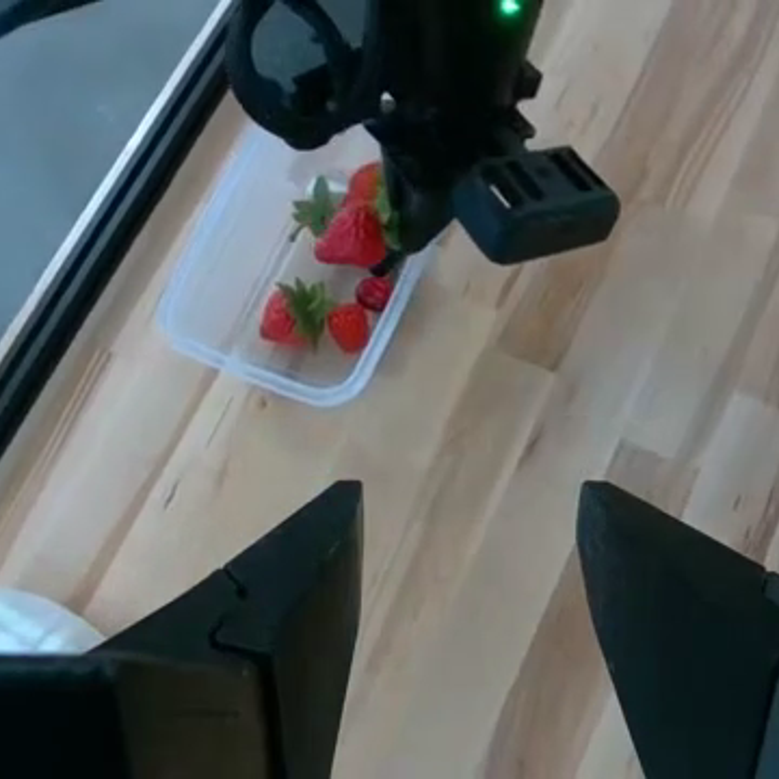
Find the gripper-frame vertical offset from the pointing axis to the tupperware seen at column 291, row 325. Down 0.045 meters.
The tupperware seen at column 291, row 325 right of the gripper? No.
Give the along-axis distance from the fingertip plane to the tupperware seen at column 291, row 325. Roughly 0.299 meters.
